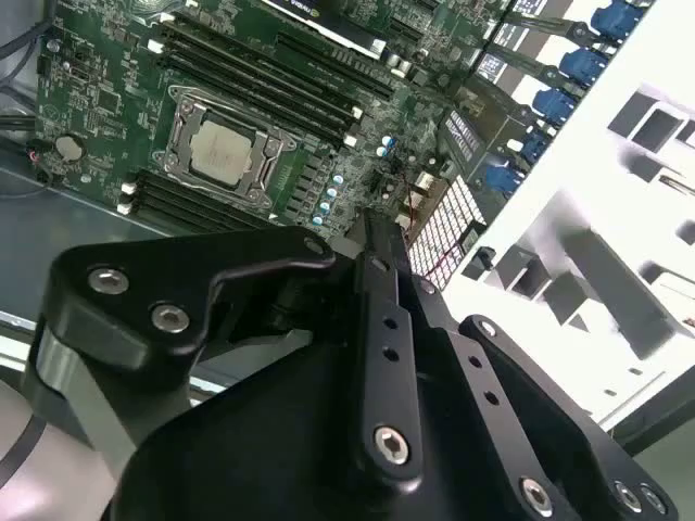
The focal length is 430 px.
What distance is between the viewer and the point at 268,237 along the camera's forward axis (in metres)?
0.109

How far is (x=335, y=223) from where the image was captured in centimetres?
37.3

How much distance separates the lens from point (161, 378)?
70 millimetres

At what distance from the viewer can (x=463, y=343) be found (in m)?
0.100

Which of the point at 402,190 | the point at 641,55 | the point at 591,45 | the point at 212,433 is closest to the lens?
the point at 212,433

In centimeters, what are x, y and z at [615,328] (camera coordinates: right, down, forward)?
(28.0, 7.4, 44.3)

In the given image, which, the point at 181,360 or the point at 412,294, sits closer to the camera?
the point at 181,360

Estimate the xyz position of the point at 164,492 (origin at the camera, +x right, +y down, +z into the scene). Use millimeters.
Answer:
(-22, 29, 52)

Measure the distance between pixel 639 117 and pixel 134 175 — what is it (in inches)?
14.93

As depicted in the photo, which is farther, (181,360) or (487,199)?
(487,199)

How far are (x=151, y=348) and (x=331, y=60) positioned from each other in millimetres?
283

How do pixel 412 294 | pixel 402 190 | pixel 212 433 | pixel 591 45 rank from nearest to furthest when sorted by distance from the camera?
pixel 212 433 < pixel 412 294 < pixel 591 45 < pixel 402 190

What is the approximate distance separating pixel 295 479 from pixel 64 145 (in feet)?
1.224

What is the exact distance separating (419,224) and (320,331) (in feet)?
0.771

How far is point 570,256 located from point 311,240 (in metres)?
0.349

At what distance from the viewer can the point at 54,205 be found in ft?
1.141

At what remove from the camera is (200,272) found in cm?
8.6

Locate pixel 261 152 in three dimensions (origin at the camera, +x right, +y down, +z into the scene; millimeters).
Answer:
(-66, -82, 336)

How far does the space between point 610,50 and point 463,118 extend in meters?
0.104

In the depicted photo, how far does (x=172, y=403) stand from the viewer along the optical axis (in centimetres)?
7.2

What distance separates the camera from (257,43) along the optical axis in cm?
30.1

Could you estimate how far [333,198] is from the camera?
1.186 ft

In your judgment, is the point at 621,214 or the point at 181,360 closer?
the point at 181,360
